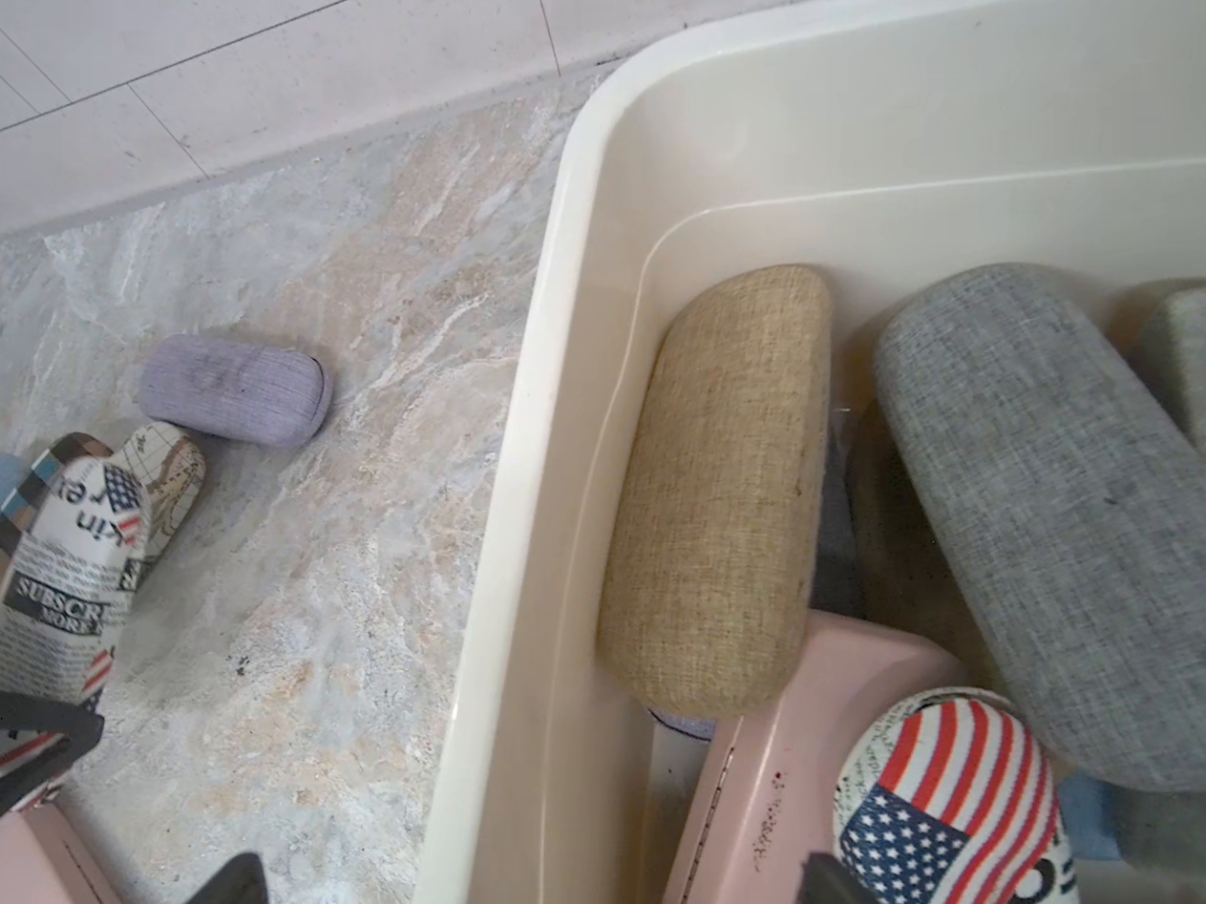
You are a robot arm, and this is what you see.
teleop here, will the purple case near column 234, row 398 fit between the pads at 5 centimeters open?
no
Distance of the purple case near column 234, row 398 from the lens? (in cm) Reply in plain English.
Depth: 42.1 centimeters.
